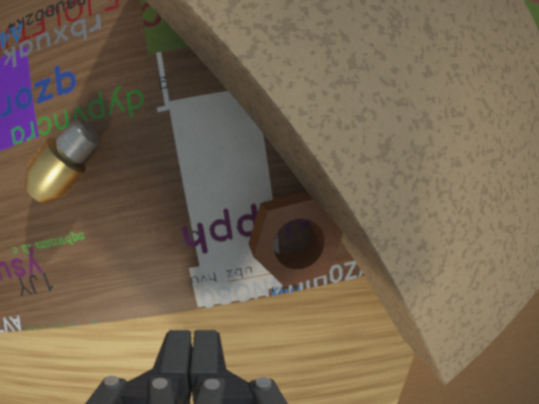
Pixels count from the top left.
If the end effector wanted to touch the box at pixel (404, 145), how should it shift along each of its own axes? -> 6.6 centimetres to the right, 7.9 centimetres up and 1.5 centimetres back
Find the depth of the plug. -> about 10.3 centimetres
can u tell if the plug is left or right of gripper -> left
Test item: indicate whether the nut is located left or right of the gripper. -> right
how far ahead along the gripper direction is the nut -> about 2.0 centimetres
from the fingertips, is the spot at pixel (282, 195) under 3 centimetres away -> nope
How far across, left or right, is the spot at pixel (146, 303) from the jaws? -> 2.3 centimetres to the left
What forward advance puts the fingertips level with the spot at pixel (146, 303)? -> about 2.7 centimetres
